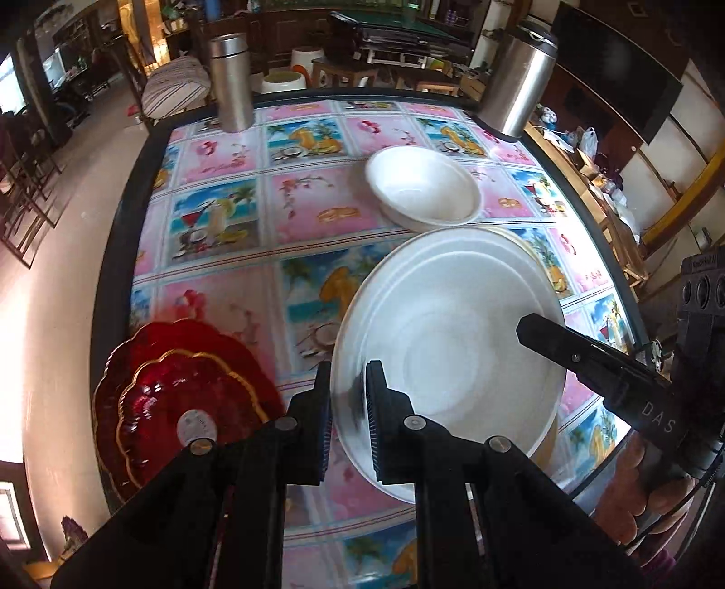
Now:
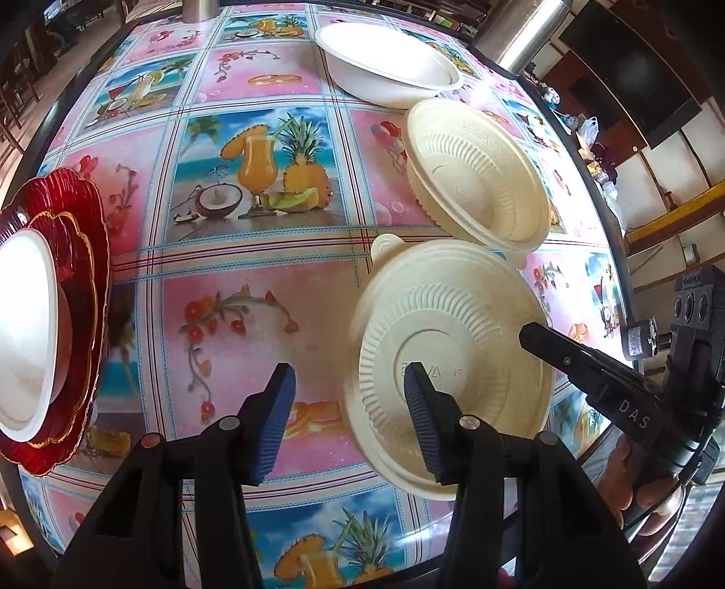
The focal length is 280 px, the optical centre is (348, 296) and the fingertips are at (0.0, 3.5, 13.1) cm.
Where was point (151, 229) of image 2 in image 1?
[285, 361]
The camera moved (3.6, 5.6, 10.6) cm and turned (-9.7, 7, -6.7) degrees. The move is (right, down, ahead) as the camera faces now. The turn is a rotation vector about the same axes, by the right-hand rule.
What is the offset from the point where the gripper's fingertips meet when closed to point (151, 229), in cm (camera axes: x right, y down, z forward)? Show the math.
In image 1: (285, 361)
Lens distortion: too large to triangulate
Depth by eye ≈ 15.3 cm
Right of the camera ≈ -13.5 cm
Down from the camera ≈ -4.6 cm
Offset = (right, down, depth) - fingertips = (-13.5, -4.6, 15.3) - (0.0, 3.5, 13.1) = (-13.5, -8.1, 2.2) cm
Between the fingers? no
